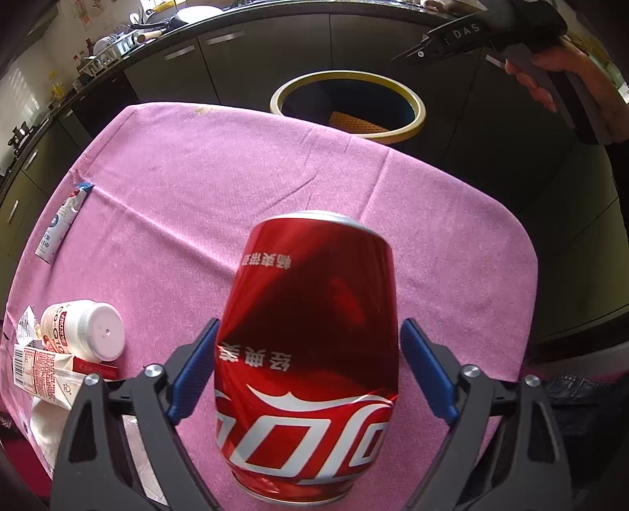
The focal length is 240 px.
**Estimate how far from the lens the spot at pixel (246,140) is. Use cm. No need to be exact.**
20 centimetres

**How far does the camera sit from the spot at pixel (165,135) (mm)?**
229 millimetres

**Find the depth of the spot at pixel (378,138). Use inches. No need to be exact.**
10 inches

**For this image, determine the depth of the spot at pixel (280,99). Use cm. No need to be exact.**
32 centimetres

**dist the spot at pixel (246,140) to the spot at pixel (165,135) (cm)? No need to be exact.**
13 centimetres

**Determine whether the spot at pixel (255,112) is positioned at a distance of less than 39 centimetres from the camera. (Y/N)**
Y

